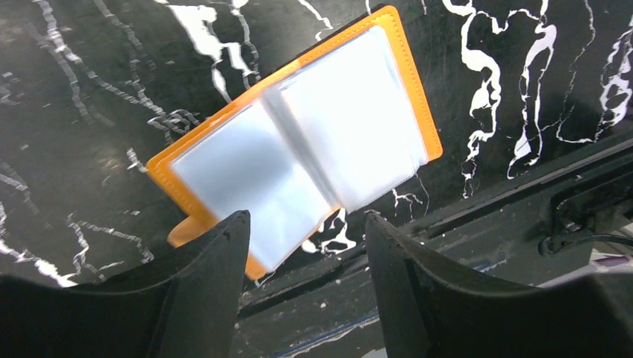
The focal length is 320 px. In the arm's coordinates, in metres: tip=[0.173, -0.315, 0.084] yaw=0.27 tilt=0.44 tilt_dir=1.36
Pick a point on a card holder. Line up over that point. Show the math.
Card holder: pixel (298, 142)
Going straight down, the gripper lands at: (288, 171)
Gap right in the picture ≈ 0.007 m
Gap up in the picture ≈ 0.018 m
Picture right, in the arm's axes = (cos(yaw), sin(yaw)) = (cos(0.27), sin(0.27)) = (0.964, 0.267)
Picture up, in the arm's axes = (-sin(yaw), cos(yaw)) = (-0.267, 0.964)
Move = gap right × picture right + gap up × picture up = 0.007 × (0.964, 0.267) + 0.018 × (-0.267, 0.964) = (0.002, 0.019) m
New position = tip + move = (0.173, -0.315) + (0.002, 0.019) = (0.175, -0.296) m
Length of the move = √(0.002² + 0.019²) = 0.019 m
Already lined up (within 0.02 m)? 0.019 < 0.02, so yes
